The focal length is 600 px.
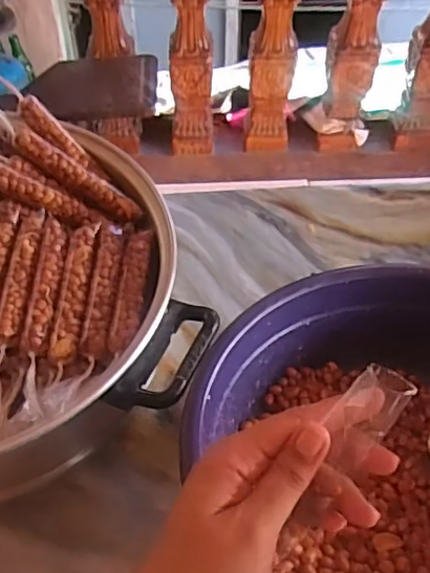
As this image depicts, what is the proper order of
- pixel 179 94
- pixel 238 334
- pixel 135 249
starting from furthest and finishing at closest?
pixel 179 94
pixel 135 249
pixel 238 334

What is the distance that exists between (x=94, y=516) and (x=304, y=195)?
17.14 inches

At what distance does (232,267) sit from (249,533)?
426mm

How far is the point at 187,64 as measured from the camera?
1.785 metres

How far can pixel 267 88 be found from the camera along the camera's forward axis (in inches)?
73.87

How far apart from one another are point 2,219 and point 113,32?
1.328 meters

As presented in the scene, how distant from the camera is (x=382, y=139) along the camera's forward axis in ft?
6.641

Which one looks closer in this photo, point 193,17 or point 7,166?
point 7,166

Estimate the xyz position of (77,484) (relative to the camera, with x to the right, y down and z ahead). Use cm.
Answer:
(-11.9, 17.1, 49.3)

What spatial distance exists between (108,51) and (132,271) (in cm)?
140.6

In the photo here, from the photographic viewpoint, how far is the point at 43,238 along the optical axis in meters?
0.533

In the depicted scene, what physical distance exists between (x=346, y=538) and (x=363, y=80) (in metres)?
1.667

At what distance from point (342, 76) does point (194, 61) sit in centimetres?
43.8

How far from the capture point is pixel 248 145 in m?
1.979

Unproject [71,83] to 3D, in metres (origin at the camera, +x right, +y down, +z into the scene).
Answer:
(-0.363, -0.508, 1.550)

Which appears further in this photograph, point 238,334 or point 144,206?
point 144,206

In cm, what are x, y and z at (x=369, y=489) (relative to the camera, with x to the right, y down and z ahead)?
(12.1, 16.0, 46.2)

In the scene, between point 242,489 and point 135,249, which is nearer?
point 242,489

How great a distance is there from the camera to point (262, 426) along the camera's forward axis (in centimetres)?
28.2

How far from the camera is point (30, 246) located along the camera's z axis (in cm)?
52.5

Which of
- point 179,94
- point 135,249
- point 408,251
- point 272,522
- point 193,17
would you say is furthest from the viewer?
point 179,94

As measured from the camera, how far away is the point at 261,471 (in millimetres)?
274

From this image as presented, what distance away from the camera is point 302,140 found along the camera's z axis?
201.1cm
